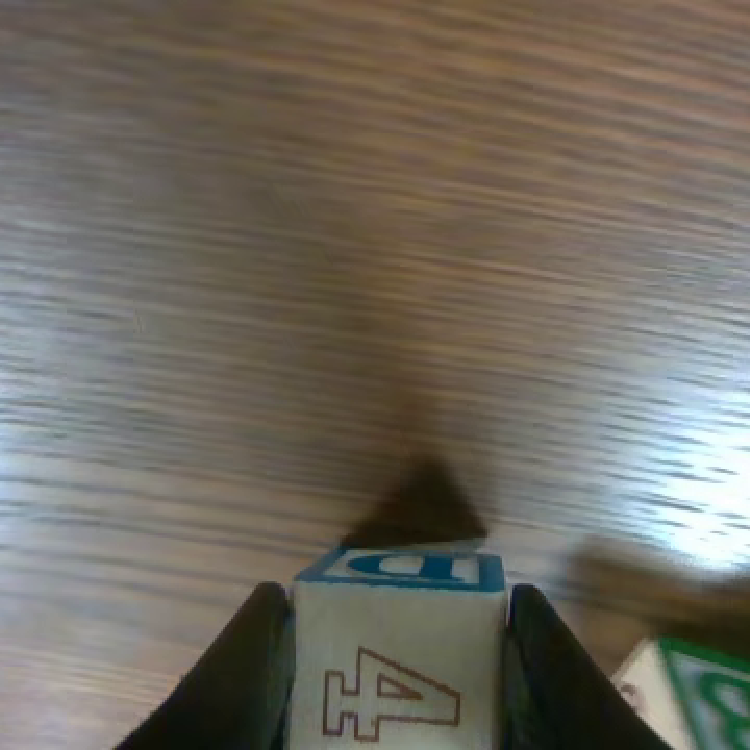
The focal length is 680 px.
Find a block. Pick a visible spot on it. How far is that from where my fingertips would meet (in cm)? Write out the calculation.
Where the fingertips would meet: at (392, 621), depth ~ 9.5 cm
Block: at (396, 607), depth ~ 8.1 cm
Ahead = object depth - fingertip depth = 8.1 - 9.5 = -1.4 cm
Right of the fingertips ~ 0.1 cm
Down from the fingertips ~ -0.7 cm
Distance = sqrt(ahead**2 + right**2 + down**2) = sqrt((-1.4)**2 + 0.1**2 + (-0.7)**2) = 1.6 cm
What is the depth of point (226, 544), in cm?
12.0
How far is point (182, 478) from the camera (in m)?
0.114
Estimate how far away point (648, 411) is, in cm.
10.5
